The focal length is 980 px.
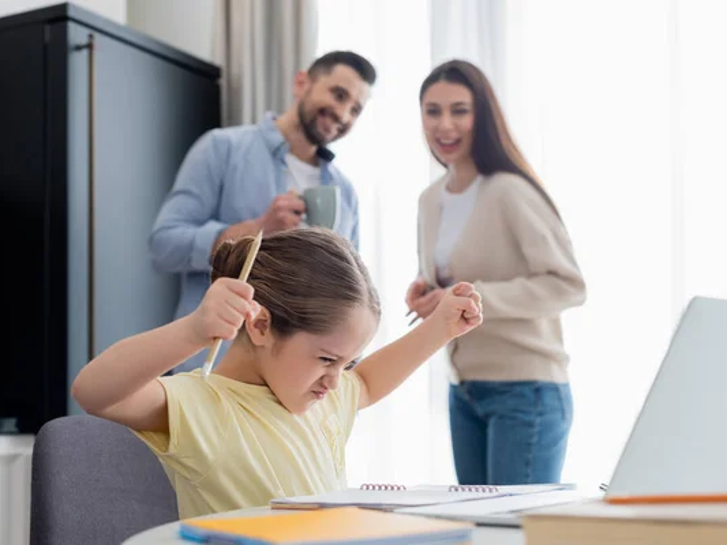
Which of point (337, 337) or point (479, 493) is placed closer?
point (479, 493)

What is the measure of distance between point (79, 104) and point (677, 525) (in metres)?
2.37

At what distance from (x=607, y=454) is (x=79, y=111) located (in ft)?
5.53

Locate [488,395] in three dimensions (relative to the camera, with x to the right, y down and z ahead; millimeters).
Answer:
(273, 268, 2132)

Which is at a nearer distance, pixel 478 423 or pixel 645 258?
pixel 478 423

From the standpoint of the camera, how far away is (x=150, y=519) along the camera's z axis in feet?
3.86

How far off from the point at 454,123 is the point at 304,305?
1.22 metres

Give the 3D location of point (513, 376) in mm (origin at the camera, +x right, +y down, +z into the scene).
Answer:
(323, 224, 2111)

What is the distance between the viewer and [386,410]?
9.48 feet

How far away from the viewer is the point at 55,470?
105cm

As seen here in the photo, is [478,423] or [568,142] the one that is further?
[568,142]

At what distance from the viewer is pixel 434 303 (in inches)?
82.2

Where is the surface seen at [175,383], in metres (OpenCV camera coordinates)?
(-0.22, 0.13, 1.12)

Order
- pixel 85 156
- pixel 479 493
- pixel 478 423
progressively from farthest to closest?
pixel 85 156 > pixel 478 423 > pixel 479 493

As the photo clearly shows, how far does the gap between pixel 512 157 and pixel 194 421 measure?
4.52ft

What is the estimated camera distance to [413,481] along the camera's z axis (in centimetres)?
286

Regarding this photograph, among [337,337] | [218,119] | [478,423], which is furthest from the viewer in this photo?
[218,119]

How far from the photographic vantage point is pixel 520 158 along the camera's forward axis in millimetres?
2305

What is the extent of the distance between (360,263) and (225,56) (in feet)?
6.99

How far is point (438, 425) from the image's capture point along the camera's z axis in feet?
9.34

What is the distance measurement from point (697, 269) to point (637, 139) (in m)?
0.39

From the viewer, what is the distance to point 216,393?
118 cm

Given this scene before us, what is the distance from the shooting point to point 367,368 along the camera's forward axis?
1474mm
